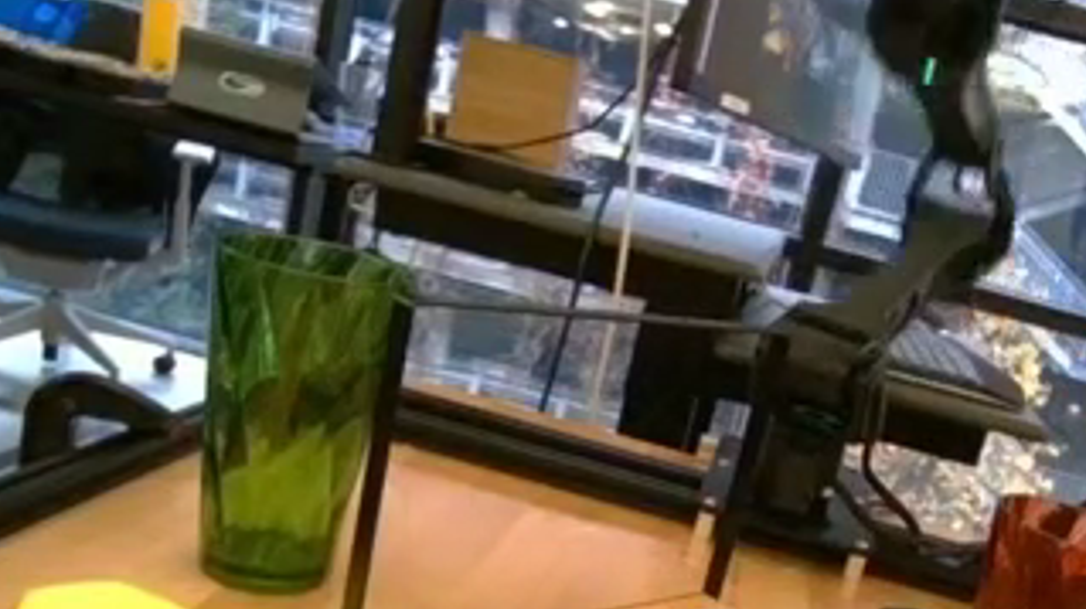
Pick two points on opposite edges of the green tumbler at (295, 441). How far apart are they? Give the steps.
Real span ≈ 15.8 cm
Opposite edges: (281, 590), (314, 244)
Span in pixels = √((314 - 281)² + (590 - 244)²) = 348 px
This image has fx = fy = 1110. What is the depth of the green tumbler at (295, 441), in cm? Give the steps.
Depth = focal length × real span / span in pixels = 1110 × 15.8 / 348 = 50.4 cm
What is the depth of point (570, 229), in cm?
134.8
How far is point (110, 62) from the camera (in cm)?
170.6
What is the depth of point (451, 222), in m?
1.377
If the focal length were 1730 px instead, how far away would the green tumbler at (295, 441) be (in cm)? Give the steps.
Depth = focal length × real span / span in pixels = 1730 × 15.8 / 348 = 78.5 cm
